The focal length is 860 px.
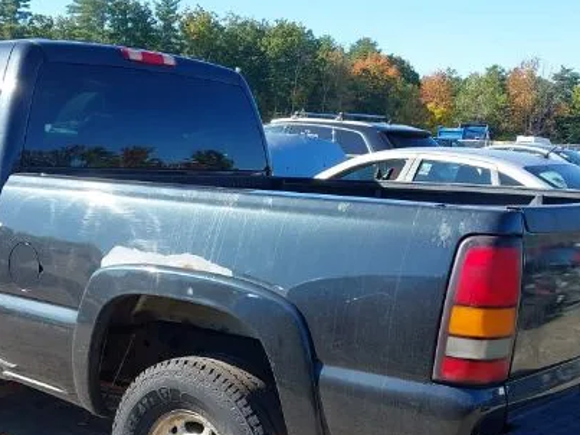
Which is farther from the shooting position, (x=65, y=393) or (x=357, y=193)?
(x=357, y=193)

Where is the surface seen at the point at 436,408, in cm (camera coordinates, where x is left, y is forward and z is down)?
(-43, 254, 56)

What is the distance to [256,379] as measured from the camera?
9.87 feet

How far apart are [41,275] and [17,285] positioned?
0.53ft

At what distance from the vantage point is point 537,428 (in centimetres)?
266

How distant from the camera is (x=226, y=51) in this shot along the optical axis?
77.6 m

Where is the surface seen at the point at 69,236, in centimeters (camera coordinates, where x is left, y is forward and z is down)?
(88, 337, 8)

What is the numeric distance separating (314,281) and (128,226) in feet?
2.76

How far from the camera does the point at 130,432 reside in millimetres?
3219

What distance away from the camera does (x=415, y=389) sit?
2.58 meters

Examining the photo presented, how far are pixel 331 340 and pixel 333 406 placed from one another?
0.21 metres

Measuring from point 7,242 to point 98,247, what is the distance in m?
0.54

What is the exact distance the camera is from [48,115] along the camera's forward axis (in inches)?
152

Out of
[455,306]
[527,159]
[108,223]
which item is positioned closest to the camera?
[455,306]

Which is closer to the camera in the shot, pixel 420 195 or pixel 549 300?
pixel 549 300

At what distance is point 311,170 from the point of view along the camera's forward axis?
1010cm

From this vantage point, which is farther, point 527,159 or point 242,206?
point 527,159

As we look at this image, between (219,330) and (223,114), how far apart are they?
1.82 metres

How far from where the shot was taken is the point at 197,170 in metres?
4.53

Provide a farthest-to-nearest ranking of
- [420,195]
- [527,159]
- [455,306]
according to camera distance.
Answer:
[527,159], [420,195], [455,306]

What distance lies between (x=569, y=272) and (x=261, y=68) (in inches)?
3024

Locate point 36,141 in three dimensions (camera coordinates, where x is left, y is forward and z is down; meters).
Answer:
(1.14, 3.81, -0.34)

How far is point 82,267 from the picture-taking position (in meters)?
3.33
